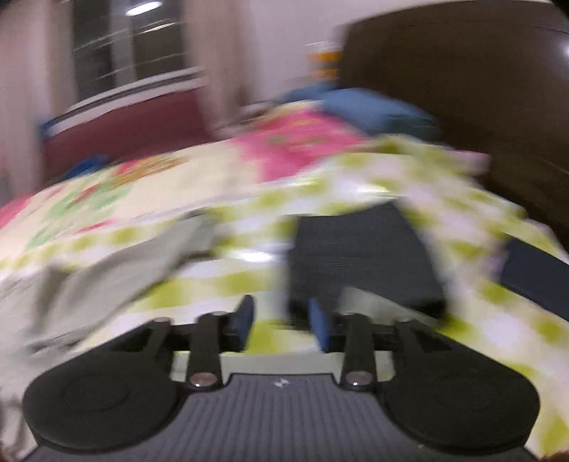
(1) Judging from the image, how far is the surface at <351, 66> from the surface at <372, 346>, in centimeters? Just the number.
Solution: 127.2
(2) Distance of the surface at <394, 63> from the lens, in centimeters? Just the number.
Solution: 74.6
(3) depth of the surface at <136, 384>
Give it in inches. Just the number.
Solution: 1.9
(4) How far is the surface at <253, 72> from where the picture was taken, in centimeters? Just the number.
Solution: 193.2
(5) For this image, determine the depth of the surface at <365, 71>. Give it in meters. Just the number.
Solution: 0.922
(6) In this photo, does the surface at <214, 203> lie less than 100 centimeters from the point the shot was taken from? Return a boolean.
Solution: true
